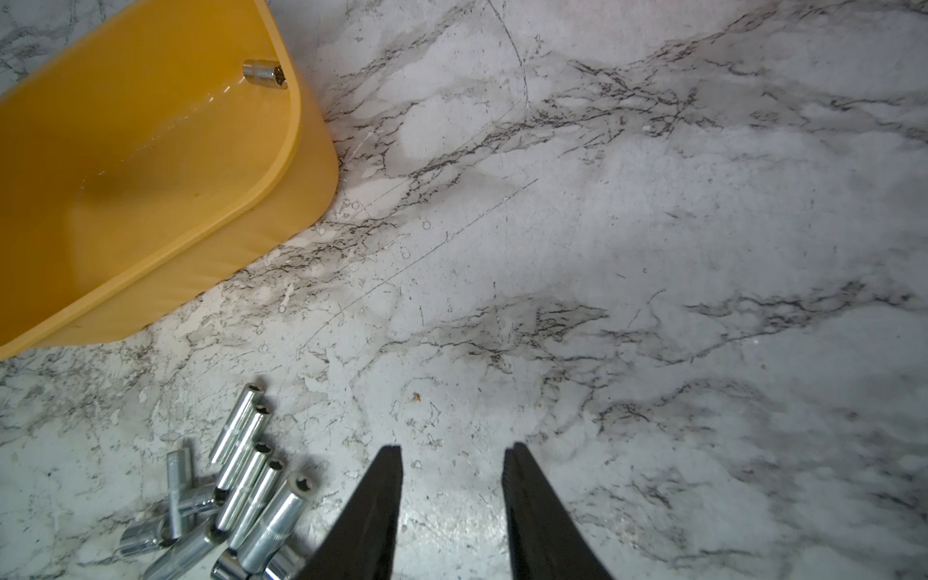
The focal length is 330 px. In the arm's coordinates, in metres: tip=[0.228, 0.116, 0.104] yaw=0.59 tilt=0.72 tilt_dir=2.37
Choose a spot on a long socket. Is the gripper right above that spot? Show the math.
Long socket: pixel (266, 486)
Spot straight below the gripper: (485, 418)
Offset right in the image: about -0.131 m
Offset up in the image: about -0.039 m
Image right, in the arm's axes = (cos(yaw), sin(yaw)) = (cos(0.59), sin(0.59)) = (0.831, 0.556)
Image up, in the arm's axes = (-sin(yaw), cos(yaw)) = (-0.556, 0.831)
Move = offset right * image right + offset up * image up = -0.131 * (0.831, 0.556) + (-0.039) * (-0.556, 0.831) = (-0.087, -0.105) m
New position = tip + move = (0.228, 0.116) + (-0.087, -0.105) = (0.141, 0.011) m
Distance to move = sqrt((-0.087)^2 + (-0.105)^2) = 0.136 m
Lined up (within 0.02 m)? 0.136 >= 0.02, so no
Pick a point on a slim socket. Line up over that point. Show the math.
Slim socket: pixel (236, 502)
Spot straight below the gripper: (485, 418)
Offset right in the image: about -0.148 m
Offset up in the image: about -0.047 m
Image right, in the arm's axes = (cos(yaw), sin(yaw)) = (cos(0.59), sin(0.59)) = (0.831, 0.556)
Image up, in the arm's axes = (-sin(yaw), cos(yaw)) = (-0.556, 0.831)
Move = offset right * image right + offset up * image up = -0.148 * (0.831, 0.556) + (-0.047) * (-0.556, 0.831) = (-0.097, -0.121) m
New position = tip + move = (0.228, 0.116) + (-0.097, -0.121) = (0.131, -0.005) m
Distance to move = sqrt((-0.097)^2 + (-0.121)^2) = 0.155 m
Lined up already (within 0.02 m)? 0.155 >= 0.02, so no
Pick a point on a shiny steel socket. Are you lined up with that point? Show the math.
Shiny steel socket: pixel (253, 391)
Spot straight below the gripper: (485, 418)
Offset right in the image: about -0.146 m
Offset up in the image: about 0.011 m
Image right, in the arm's axes = (cos(yaw), sin(yaw)) = (cos(0.59), sin(0.59)) = (0.831, 0.556)
Image up, in the arm's axes = (-sin(yaw), cos(yaw)) = (-0.556, 0.831)
Move = offset right * image right + offset up * image up = -0.146 * (0.831, 0.556) + 0.011 * (-0.556, 0.831) = (-0.127, -0.072) m
New position = tip + move = (0.228, 0.116) + (-0.127, -0.072) = (0.101, 0.044) m
Distance to move = sqrt((-0.127)^2 + (-0.072)^2) = 0.146 m
Lined up (within 0.02 m)? 0.146 >= 0.02, so no
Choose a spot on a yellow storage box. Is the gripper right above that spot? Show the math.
Yellow storage box: pixel (169, 166)
Spot straight below the gripper: (485, 418)
Offset right in the image: about -0.247 m
Offset up in the image: about 0.169 m
Image right, in the arm's axes = (cos(yaw), sin(yaw)) = (cos(0.59), sin(0.59)) = (0.831, 0.556)
Image up, in the arm's axes = (-sin(yaw), cos(yaw)) = (-0.556, 0.831)
Move = offset right * image right + offset up * image up = -0.247 * (0.831, 0.556) + 0.169 * (-0.556, 0.831) = (-0.299, 0.003) m
New position = tip + move = (0.228, 0.116) + (-0.299, 0.003) = (-0.071, 0.119) m
Distance to move = sqrt((-0.299)^2 + 0.003^2) = 0.299 m
Lined up (within 0.02 m)? 0.299 >= 0.02, so no
